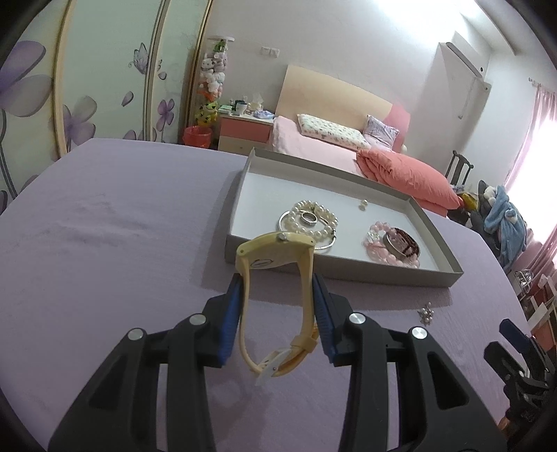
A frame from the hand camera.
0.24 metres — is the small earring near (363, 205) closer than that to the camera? No.
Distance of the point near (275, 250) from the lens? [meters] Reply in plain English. The range from the camera to the point near (275, 250) is 0.113 metres.
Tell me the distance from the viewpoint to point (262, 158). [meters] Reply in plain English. Point (262, 158) has a depth from the camera of 0.330 metres.
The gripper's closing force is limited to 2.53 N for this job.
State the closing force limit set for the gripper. The closing force limit is 2.53 N.
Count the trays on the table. There is one tray on the table.
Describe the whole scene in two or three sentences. A black gripper reaches over a greyish-purple table, with an amber-coloured ring-shaped piece in front of its fingers. Beyond it is a shallow white tray with a grey rim holding bracelets and other small items. In the background there is a bed with pink bedding and pillows, beside wardrobe doors decorated with purple flowers.
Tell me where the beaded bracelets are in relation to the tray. The beaded bracelets are lying in the tray.
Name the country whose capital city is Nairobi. Kenya
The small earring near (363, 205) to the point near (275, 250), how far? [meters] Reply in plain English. The straight-line distance between the small earring near (363, 205) and the point near (275, 250) is 0.268 metres.
